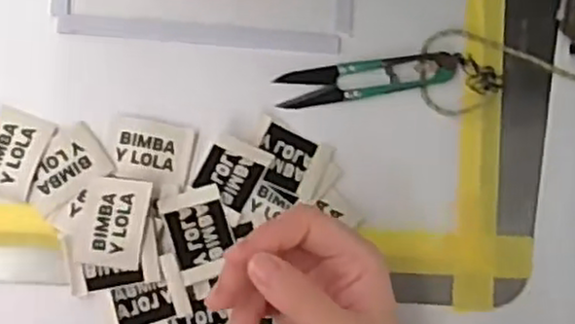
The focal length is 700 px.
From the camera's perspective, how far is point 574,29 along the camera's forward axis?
42.6cm

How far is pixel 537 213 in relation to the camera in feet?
1.398

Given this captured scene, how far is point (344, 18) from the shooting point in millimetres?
416

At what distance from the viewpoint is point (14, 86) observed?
0.377 metres

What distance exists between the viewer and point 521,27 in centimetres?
43.6

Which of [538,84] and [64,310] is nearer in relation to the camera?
[64,310]

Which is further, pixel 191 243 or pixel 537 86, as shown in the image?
pixel 537 86

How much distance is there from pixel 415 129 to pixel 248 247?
6.09 inches

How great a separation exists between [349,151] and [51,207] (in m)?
0.171

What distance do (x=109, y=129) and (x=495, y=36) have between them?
234mm

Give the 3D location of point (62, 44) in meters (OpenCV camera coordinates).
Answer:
(-0.125, -0.066, 0.385)

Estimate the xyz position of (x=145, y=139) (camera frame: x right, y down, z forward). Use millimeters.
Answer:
(-79, -12, 388)

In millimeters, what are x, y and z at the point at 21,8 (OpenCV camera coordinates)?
(-148, -85, 383)

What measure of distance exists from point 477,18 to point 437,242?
5.39 inches

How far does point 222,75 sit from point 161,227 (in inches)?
3.68

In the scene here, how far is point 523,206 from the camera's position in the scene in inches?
16.72

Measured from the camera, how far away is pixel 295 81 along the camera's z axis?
406 mm

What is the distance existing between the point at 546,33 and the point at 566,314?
0.169m

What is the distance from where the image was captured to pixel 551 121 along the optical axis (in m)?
0.431

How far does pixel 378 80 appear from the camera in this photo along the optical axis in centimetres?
41.2

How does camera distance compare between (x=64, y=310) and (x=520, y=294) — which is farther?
(x=520, y=294)
